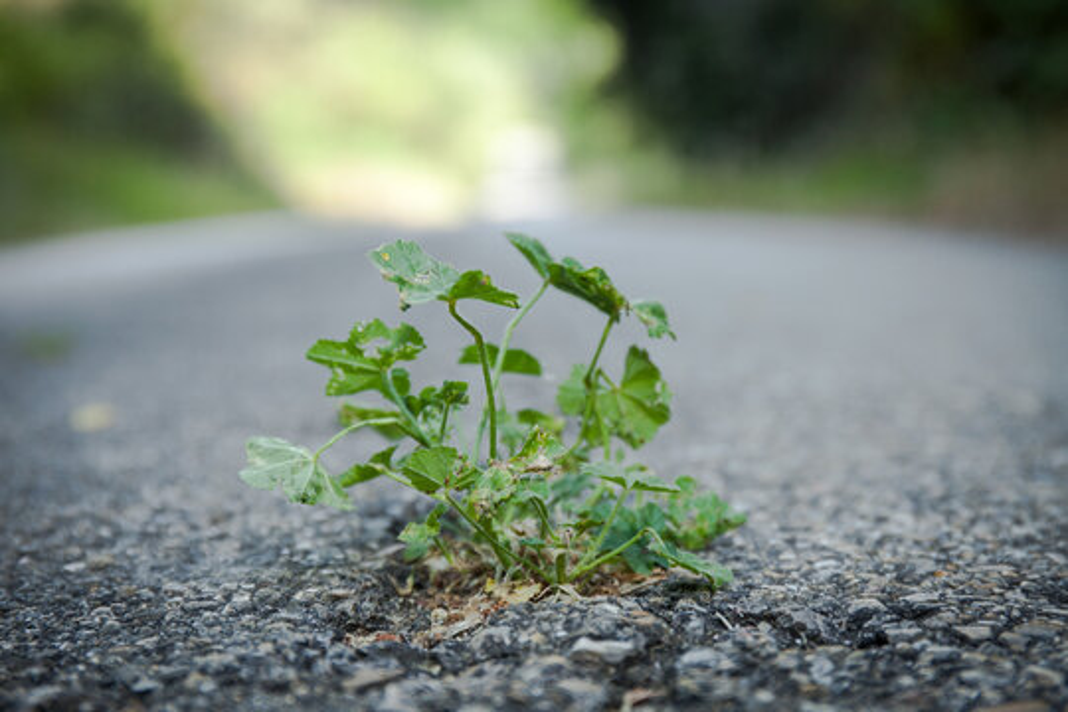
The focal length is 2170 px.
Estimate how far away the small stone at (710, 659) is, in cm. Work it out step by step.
Endpoints: (675, 663), (736, 664)
Real span ≈ 2.0 cm
Apparent span = √((736 - 675)² + (664 - 663)²) = 61 px
Depth = focal length × real span / apparent span = 2170 × 2.0 / 61 = 71.1 cm
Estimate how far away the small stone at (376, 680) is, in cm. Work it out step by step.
Endpoints: (341, 686), (402, 670)
Real span ≈ 2.1 cm
Apparent span = √((402 - 341)² + (686 - 670)²) = 63 px
Depth = focal length × real span / apparent span = 2170 × 2.1 / 63 = 72.3 cm
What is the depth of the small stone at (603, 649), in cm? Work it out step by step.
Endpoints: (570, 648), (636, 654)
Real span ≈ 2.2 cm
Apparent span = √((636 - 570)² + (654 - 648)²) = 66 px
Depth = focal length × real span / apparent span = 2170 × 2.2 / 66 = 72.3 cm
